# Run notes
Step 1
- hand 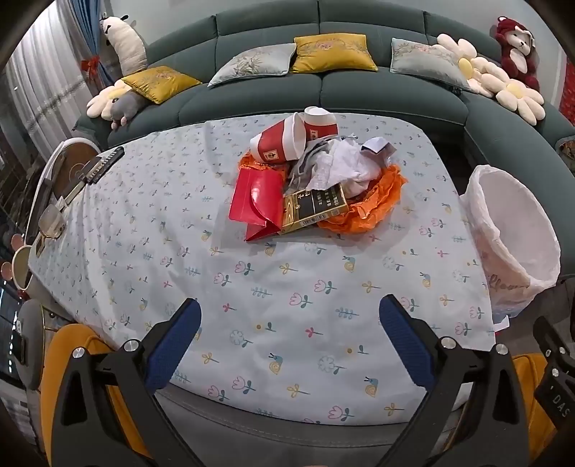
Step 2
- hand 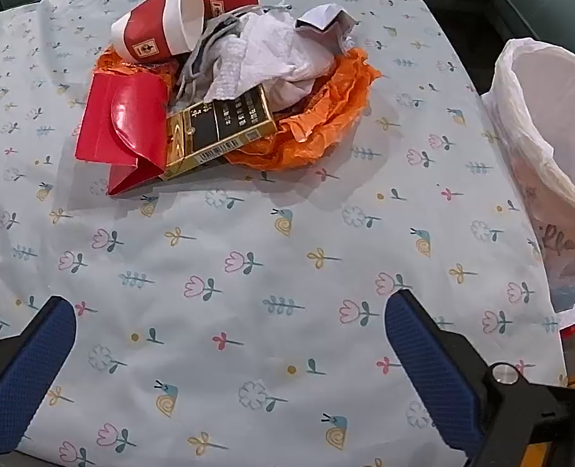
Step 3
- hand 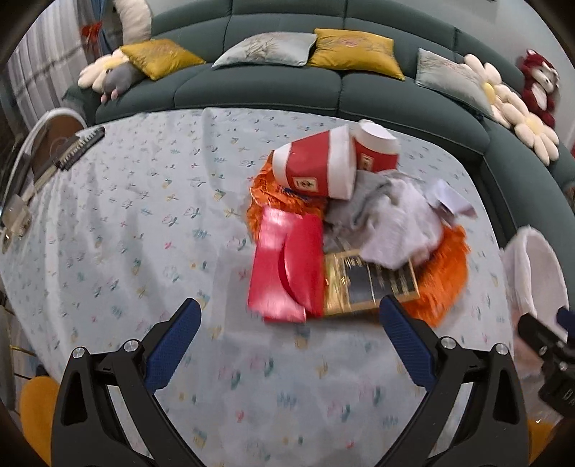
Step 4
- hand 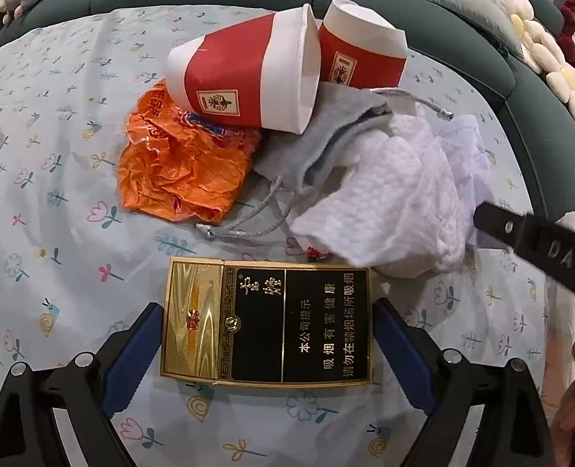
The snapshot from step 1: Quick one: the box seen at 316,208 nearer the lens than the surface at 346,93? yes
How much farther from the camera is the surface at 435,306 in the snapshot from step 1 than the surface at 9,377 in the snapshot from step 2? 13.2 centimeters
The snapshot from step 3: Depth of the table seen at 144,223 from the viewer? 24.1 centimeters
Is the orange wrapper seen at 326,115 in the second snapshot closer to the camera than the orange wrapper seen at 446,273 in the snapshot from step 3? no
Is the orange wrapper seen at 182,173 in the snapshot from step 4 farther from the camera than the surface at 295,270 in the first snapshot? no
